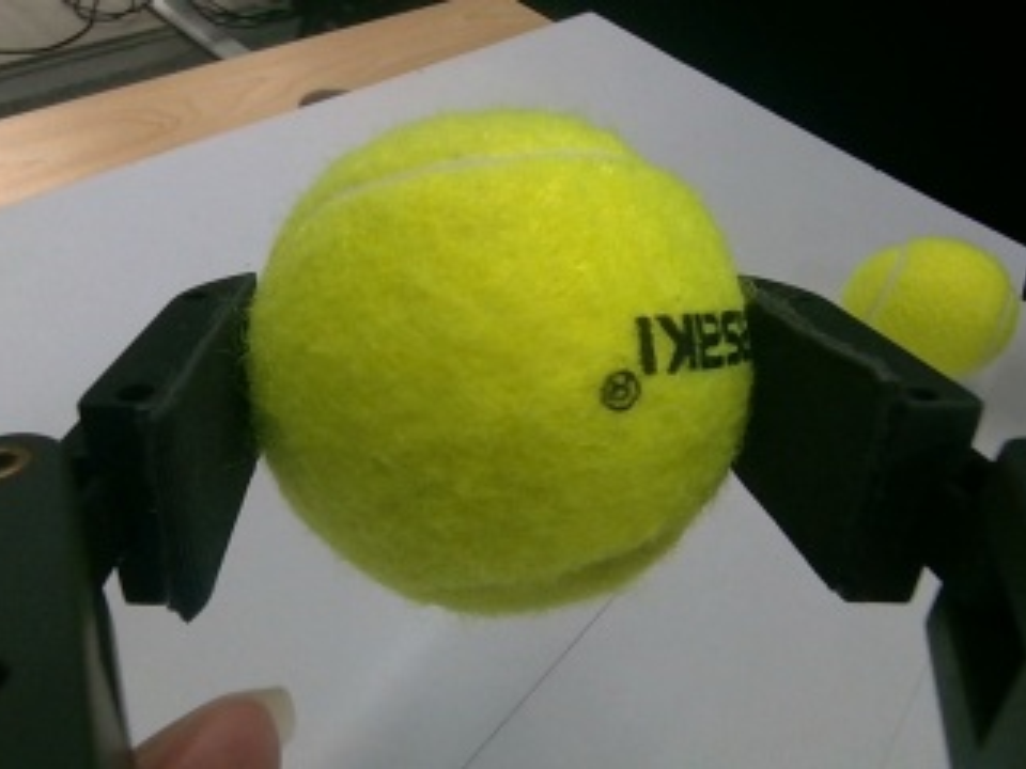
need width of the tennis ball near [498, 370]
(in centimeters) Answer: The physical width of the tennis ball near [498, 370] comes out to 6.7 centimeters.
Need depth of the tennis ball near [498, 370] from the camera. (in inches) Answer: The depth of the tennis ball near [498, 370] is 3.1 inches.
